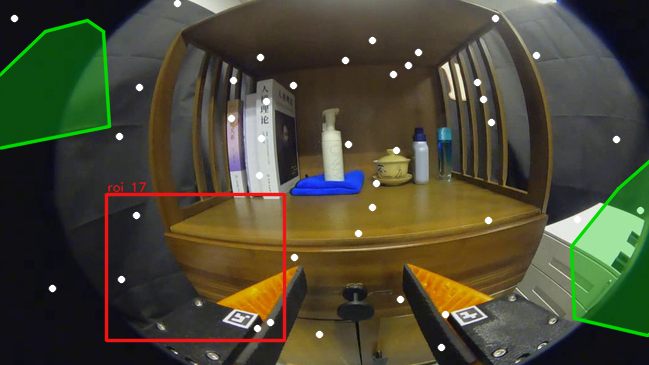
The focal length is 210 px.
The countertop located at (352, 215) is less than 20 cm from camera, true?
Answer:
No.
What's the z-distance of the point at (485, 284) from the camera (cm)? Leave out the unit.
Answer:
18
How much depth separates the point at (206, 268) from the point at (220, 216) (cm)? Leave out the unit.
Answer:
7
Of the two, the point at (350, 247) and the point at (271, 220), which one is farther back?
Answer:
point at (271, 220)
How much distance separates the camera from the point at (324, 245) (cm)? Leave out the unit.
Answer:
20
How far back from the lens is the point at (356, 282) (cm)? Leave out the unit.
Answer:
19
